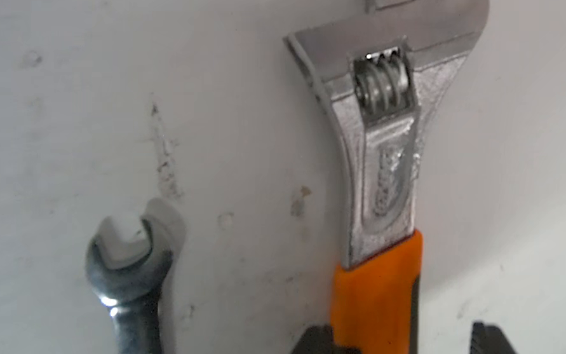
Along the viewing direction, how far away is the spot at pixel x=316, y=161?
11.1 cm.
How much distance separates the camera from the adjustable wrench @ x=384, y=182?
9.8 cm.
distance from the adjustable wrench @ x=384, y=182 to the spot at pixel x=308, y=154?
2.2 cm.
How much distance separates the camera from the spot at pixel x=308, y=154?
11.0 cm.
